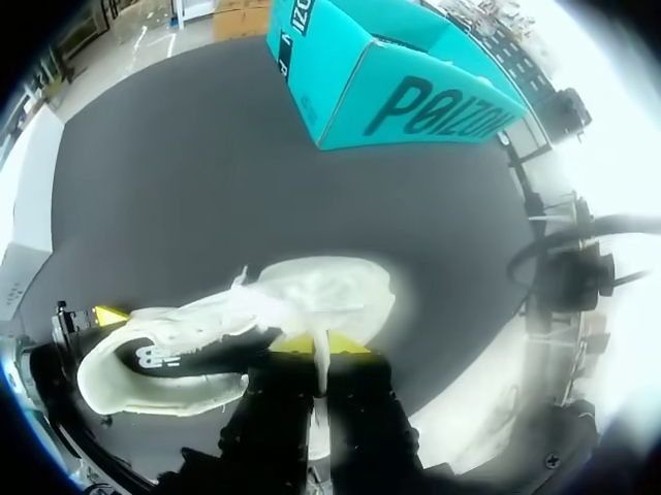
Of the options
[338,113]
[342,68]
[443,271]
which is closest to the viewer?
[342,68]

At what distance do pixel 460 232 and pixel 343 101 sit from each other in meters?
0.25

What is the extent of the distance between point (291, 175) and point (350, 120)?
0.09 metres

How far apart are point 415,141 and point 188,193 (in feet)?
1.03

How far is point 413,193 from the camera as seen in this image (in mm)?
268

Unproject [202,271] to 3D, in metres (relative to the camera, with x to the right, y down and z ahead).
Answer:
(-0.121, 0.022, 0.194)

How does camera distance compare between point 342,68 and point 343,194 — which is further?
point 343,194

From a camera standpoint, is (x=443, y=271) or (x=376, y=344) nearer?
(x=376, y=344)

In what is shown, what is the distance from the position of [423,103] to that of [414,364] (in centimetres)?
31.6

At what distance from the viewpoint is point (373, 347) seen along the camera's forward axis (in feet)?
0.75

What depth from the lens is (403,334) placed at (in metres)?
0.24

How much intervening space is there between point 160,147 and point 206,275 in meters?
0.17

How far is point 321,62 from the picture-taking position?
0.477 feet

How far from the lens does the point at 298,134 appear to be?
0.24 m

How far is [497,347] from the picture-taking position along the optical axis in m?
0.29

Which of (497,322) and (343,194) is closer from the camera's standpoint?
(343,194)

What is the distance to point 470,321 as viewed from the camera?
0.27 meters

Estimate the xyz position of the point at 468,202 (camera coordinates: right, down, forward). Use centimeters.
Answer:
(24.1, -7.9, 30.0)

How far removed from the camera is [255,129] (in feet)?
0.74

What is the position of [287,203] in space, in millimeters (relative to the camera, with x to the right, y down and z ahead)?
(-38, -49, 224)

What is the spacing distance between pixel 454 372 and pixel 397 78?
389mm

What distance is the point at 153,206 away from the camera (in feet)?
0.61

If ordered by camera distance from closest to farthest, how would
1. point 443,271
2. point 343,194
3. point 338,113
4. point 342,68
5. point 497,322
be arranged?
point 342,68 < point 338,113 < point 343,194 < point 443,271 < point 497,322
